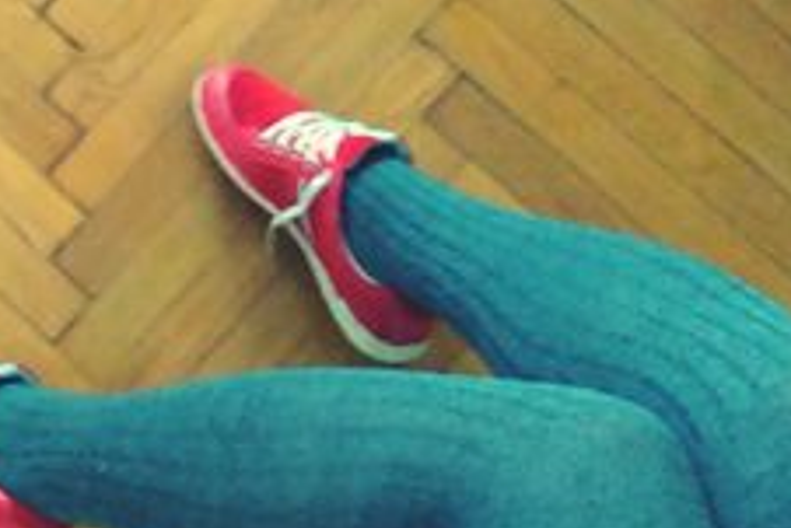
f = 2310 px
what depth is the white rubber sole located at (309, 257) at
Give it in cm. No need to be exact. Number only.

164

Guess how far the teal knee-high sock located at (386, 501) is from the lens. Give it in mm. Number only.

1269

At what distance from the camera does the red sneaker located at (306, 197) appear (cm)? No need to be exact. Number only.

160

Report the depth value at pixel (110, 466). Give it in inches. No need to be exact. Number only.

56

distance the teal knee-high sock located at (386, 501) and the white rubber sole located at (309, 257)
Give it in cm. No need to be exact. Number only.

40

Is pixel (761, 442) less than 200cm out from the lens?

yes

